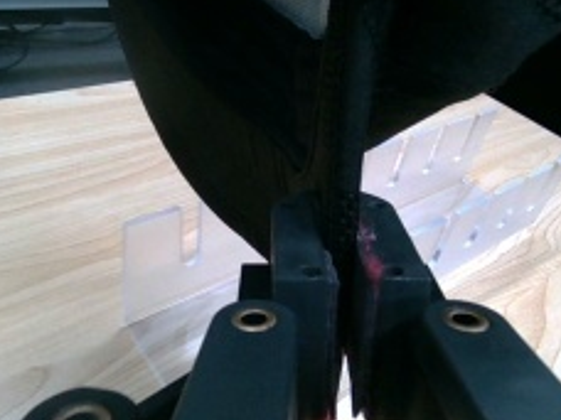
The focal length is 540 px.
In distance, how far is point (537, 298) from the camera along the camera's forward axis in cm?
33.9

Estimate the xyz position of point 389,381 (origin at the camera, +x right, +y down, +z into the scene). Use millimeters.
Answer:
(17, 27, 83)

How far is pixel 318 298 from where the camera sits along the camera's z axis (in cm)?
7.9

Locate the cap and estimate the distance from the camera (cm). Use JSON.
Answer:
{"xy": [247, 97], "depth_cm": 11.8}

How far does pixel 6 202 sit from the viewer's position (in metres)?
0.313

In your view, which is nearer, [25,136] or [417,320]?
[417,320]

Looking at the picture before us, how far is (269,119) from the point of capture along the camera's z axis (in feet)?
0.380

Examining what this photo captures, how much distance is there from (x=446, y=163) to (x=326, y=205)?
325 mm

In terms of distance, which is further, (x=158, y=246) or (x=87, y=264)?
(x=87, y=264)

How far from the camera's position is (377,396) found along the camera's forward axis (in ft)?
0.274

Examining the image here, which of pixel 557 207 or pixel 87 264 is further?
pixel 557 207

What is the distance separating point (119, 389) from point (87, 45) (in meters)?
2.038

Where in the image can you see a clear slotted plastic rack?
[490,212]

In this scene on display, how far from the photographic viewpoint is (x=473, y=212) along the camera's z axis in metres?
0.293

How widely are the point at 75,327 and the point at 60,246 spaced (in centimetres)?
5.7

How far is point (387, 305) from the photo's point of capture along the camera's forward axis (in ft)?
0.260

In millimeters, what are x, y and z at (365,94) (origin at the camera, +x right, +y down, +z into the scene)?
(13, -17, 80)

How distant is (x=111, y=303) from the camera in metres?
0.272

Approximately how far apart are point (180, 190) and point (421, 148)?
0.162m
